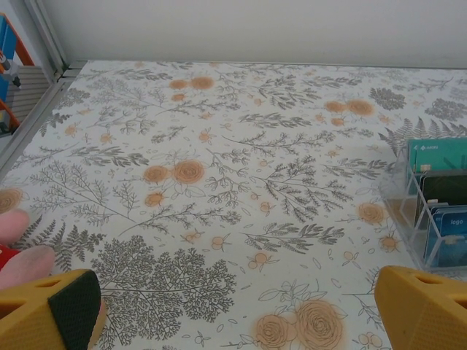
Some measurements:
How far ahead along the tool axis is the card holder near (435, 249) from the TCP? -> 0.143 m more.
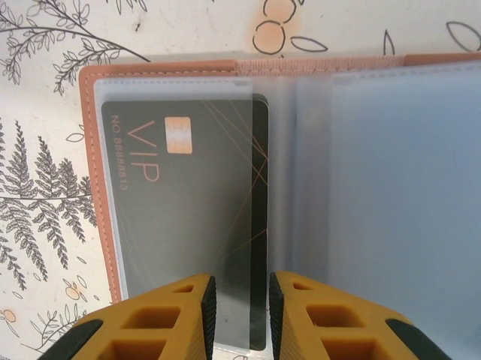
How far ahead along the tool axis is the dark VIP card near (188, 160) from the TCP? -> 0.015 m more.
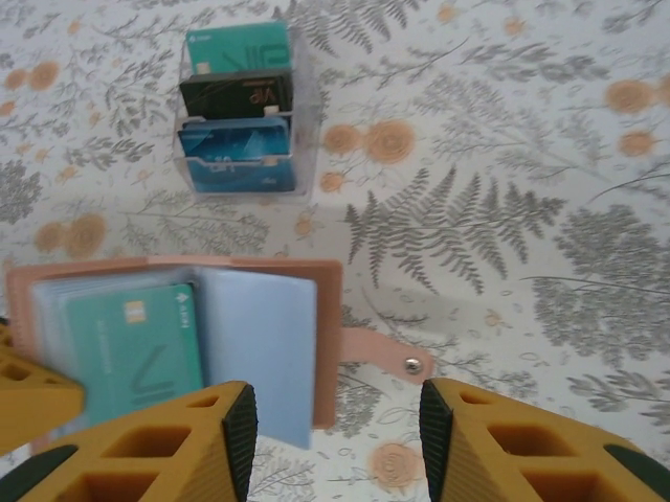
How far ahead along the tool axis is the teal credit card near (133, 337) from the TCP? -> 0.088 m more.
